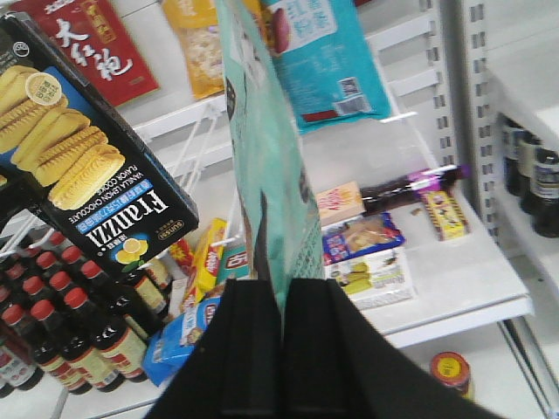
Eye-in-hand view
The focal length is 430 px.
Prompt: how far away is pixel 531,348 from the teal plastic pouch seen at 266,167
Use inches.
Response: 36.5

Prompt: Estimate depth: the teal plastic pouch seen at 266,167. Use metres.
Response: 0.123

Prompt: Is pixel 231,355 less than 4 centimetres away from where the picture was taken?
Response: No.

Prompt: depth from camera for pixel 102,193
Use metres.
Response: 0.300

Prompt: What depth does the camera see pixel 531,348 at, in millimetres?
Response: 847

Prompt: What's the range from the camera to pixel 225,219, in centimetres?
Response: 98.0

